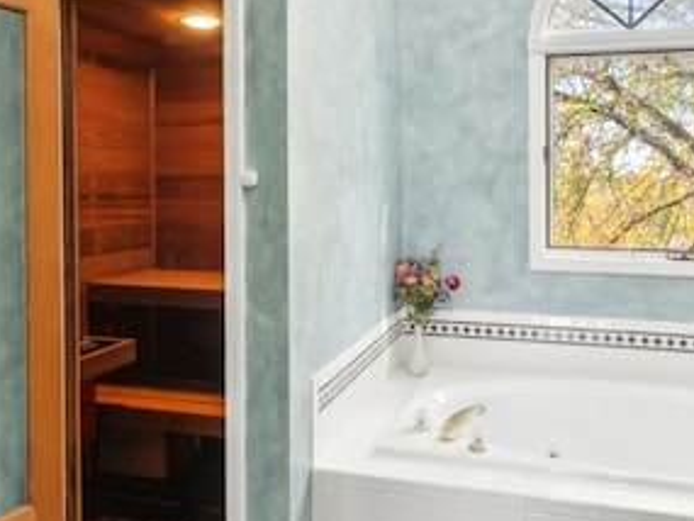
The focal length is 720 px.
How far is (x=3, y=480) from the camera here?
217 cm

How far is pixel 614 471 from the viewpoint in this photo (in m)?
2.19

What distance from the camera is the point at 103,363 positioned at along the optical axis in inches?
115

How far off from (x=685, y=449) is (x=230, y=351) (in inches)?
73.6

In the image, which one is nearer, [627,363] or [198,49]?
[627,363]

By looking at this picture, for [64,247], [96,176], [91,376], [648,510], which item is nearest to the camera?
[648,510]

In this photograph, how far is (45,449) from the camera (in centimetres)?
220

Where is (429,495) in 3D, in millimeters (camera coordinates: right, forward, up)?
(246, 2180, -682)

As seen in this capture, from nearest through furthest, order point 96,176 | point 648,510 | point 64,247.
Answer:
1. point 648,510
2. point 64,247
3. point 96,176

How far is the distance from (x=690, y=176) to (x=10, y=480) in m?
2.73

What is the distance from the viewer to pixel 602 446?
2936 mm

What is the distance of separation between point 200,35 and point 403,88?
1.17 metres

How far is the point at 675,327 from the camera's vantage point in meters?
2.97

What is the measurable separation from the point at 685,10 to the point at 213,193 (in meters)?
2.45

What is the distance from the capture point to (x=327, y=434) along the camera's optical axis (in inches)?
93.9

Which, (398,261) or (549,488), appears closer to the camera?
(549,488)

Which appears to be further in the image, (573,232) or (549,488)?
(573,232)

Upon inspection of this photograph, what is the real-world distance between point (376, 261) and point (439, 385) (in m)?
0.58

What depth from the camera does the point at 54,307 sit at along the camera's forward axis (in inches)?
86.3

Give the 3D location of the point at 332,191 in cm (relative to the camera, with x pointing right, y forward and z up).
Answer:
(-5, 237, 24)

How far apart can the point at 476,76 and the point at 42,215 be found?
6.18 ft

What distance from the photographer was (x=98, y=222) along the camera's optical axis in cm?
353

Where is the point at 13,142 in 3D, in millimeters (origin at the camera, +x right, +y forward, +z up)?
(-985, 2110, 356)
